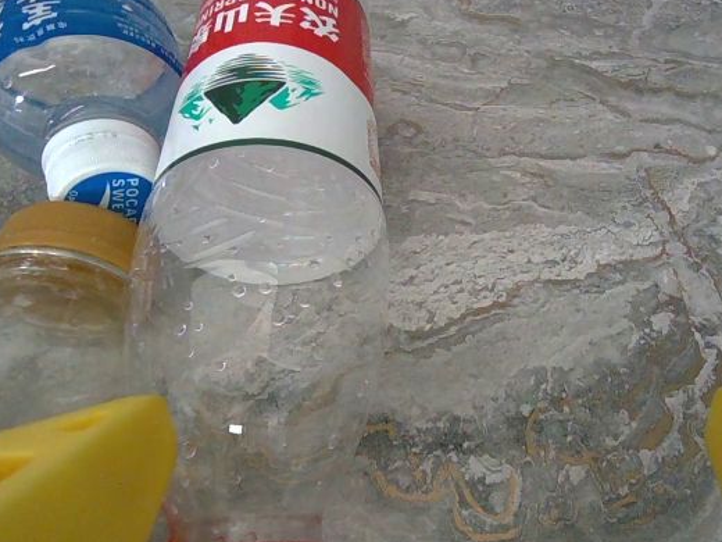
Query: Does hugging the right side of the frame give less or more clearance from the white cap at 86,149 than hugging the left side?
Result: More.
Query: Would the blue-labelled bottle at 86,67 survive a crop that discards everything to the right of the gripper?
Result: Yes.
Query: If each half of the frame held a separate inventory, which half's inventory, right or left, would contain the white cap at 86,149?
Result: Left.
